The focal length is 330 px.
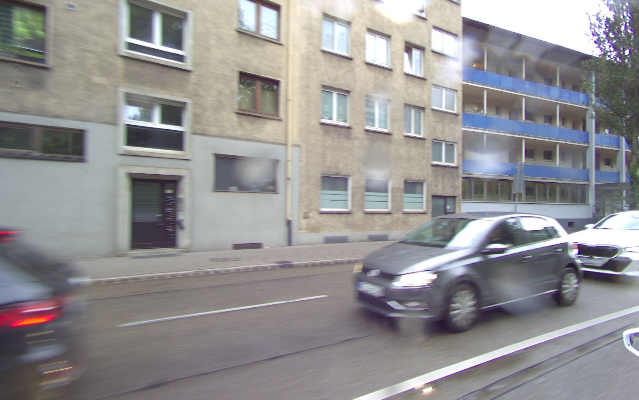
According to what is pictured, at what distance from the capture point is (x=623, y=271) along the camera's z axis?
22.0 feet

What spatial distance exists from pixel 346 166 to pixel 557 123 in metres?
20.8

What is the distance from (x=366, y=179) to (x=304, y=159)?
3222 mm

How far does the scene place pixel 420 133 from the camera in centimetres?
1622

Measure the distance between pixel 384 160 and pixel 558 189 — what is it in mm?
18130

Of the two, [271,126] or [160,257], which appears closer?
[160,257]

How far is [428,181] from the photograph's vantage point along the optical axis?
1631 cm

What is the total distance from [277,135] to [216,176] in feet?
8.97

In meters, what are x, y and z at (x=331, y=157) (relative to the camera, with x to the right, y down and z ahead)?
(0.40, -1.77, 13.48)

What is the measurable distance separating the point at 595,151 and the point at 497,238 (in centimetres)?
2971

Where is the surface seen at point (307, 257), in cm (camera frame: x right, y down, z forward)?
(-43, 157, 978)

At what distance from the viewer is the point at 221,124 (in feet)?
36.7

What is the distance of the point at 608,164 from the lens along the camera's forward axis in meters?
27.4

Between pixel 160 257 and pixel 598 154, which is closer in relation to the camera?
pixel 160 257

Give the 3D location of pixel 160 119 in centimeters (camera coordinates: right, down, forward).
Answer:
(-611, -303, 1243)

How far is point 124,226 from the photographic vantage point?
9.64m

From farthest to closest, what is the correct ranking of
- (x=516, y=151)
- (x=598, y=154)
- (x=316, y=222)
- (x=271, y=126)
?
(x=598, y=154) → (x=516, y=151) → (x=316, y=222) → (x=271, y=126)

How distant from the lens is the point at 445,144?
17.2 metres

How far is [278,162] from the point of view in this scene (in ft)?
40.4

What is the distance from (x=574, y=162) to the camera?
25855 millimetres

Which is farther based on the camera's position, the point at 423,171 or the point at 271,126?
the point at 423,171

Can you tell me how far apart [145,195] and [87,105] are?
280 centimetres

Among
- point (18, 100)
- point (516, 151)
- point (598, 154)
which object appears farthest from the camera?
point (598, 154)
